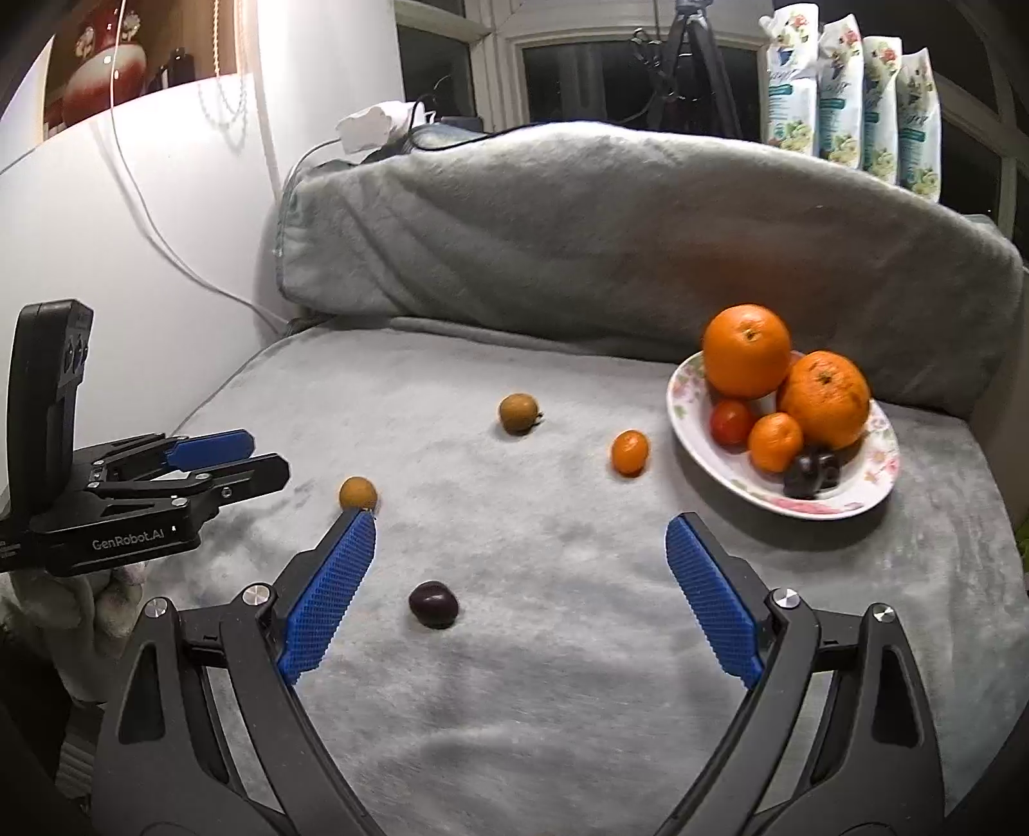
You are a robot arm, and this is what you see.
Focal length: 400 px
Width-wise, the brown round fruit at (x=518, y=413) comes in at 2.9 cm.
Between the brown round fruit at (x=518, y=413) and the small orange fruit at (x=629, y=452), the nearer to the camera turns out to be the small orange fruit.
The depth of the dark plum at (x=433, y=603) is 16.3 cm.
